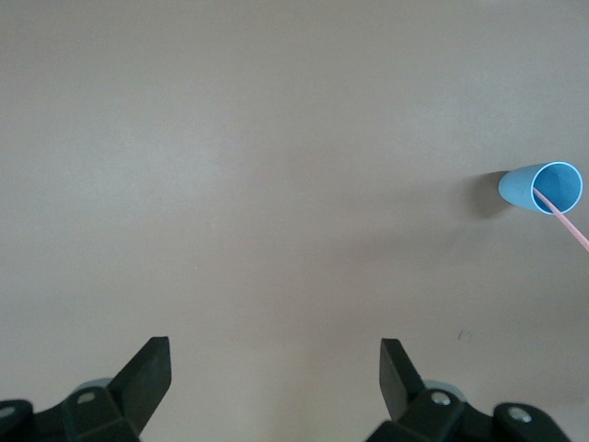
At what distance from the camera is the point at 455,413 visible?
3.89 inches

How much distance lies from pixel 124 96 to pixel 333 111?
0.343 meters

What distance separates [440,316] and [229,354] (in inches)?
15.39

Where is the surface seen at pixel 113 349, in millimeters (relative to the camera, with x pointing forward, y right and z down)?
(639, -332, 225)

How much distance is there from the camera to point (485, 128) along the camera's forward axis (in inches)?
23.78

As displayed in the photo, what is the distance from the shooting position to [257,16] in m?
0.567

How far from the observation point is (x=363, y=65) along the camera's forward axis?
1.913 feet

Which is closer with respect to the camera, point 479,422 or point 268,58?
point 479,422

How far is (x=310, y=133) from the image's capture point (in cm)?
59.6

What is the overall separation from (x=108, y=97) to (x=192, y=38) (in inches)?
6.61

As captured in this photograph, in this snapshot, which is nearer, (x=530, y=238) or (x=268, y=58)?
(x=268, y=58)

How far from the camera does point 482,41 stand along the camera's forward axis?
58.4 cm

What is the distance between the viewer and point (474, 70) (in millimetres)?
590

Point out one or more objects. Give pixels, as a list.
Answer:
- stick (575, 233)
- cup (540, 186)

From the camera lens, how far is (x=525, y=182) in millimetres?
541

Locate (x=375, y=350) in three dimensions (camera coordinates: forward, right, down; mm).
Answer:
(655, 143, 231)

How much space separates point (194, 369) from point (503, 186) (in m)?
0.632
